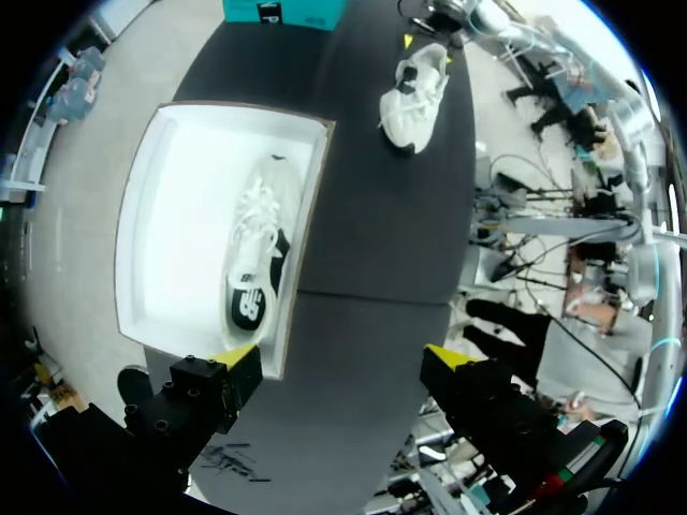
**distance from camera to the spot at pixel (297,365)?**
Looks like 404 mm.

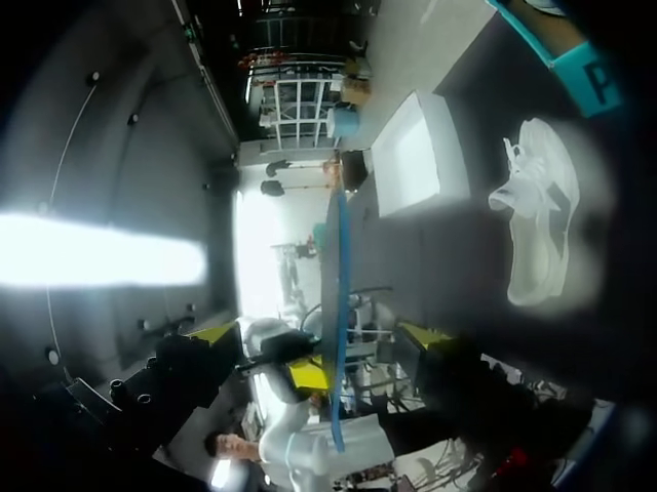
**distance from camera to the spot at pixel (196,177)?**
Looks like 3565 mm.

